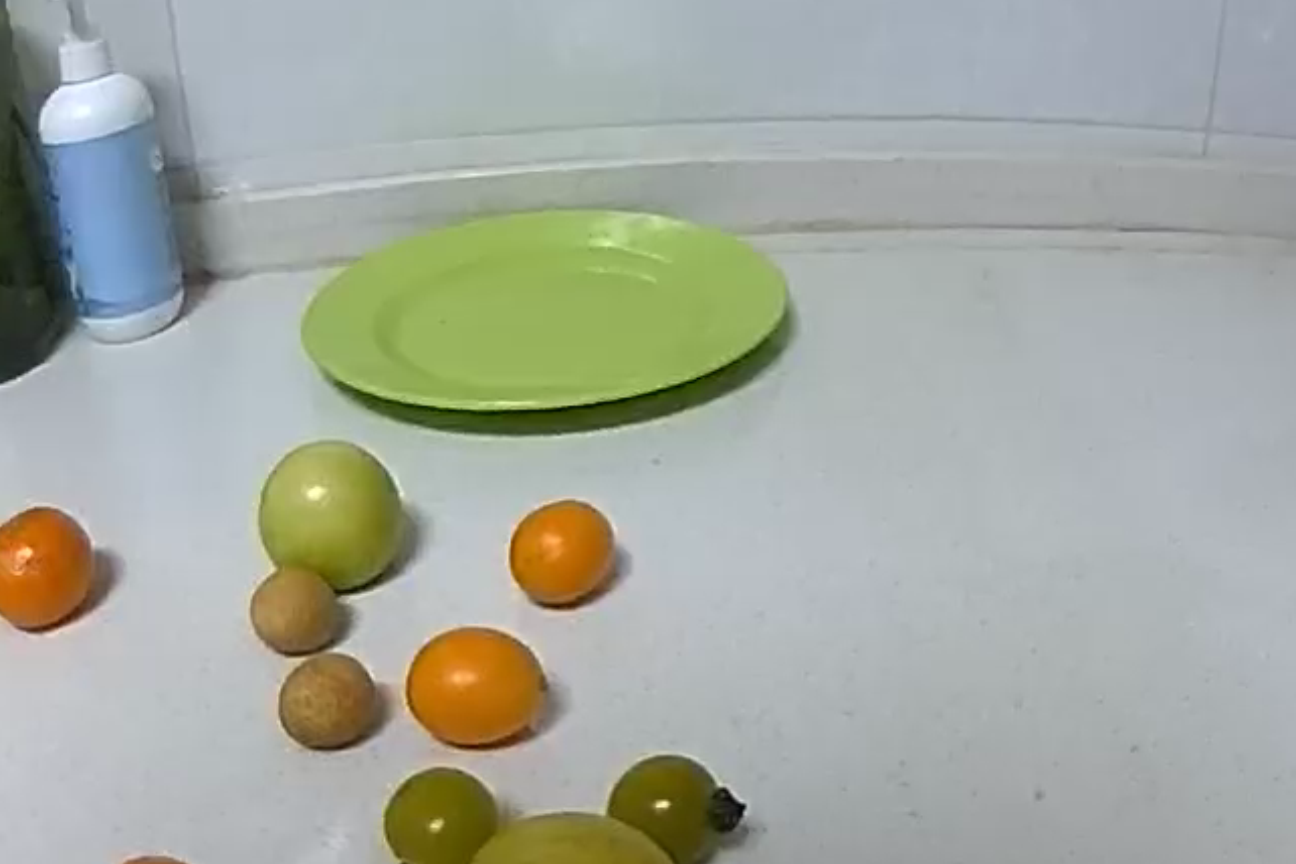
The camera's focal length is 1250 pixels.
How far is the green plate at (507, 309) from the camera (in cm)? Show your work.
Physical size: about 22.0 cm
Edge pixels: (301, 336), (783, 286)
Size in the image = sqrt((783 - 301)^2 + (336 - 286)^2) = 485 px
Depth = focal length * physical size / size in the image = 1250 * 22.0 / 485 = 56.7 cm
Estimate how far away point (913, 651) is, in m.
0.381
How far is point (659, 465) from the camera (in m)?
0.469
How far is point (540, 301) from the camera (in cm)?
58.3
